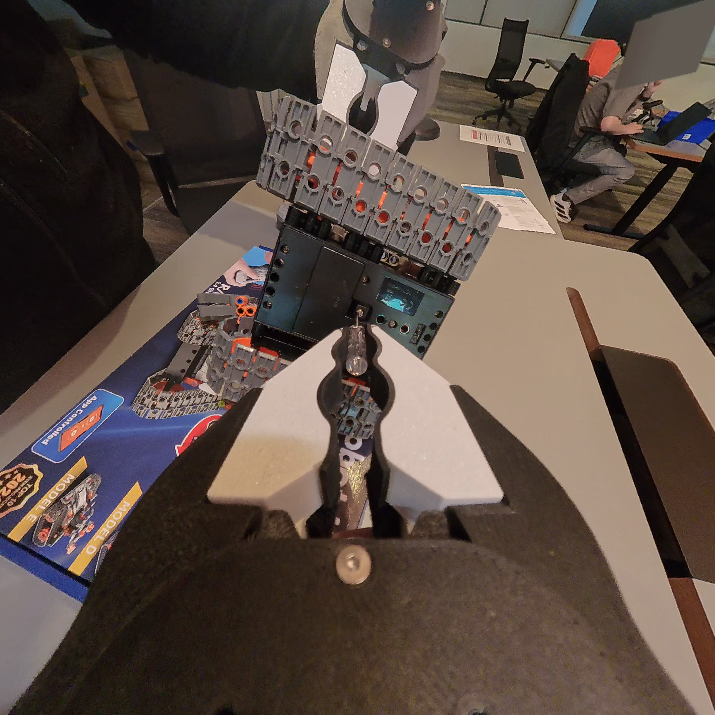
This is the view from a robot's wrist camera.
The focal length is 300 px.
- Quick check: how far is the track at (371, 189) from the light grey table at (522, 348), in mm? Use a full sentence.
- The 3D distance between the track at (371, 189) and the light grey table at (522, 348) comes to 327mm.
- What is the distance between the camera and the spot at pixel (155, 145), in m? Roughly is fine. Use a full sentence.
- Relative to the camera, the spot at pixel (155, 145) sits at a depth of 1.06m.
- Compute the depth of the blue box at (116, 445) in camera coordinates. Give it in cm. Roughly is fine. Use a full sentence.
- The z-distance from the camera to the blue box at (116, 445) is 20cm.
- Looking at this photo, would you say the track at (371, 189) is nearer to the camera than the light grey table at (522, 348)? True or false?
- true
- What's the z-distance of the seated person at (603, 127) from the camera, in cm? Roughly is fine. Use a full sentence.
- Along the camera's viewing axis, the seated person at (603, 127) is 216cm out.
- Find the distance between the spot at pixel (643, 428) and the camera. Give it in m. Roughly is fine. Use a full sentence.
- The spot at pixel (643, 428) has a depth from the camera of 0.32m.
